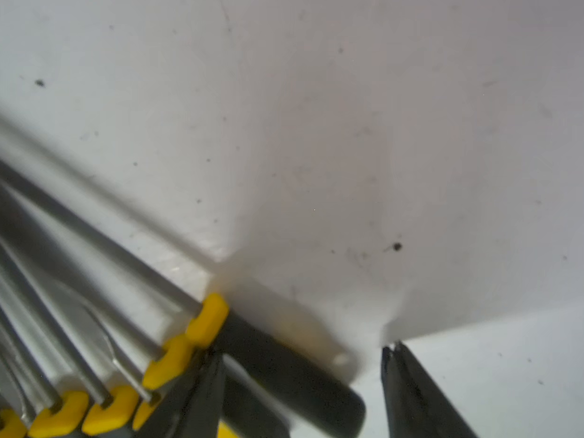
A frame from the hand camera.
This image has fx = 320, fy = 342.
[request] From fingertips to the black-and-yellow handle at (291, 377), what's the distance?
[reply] About 0.009 metres.
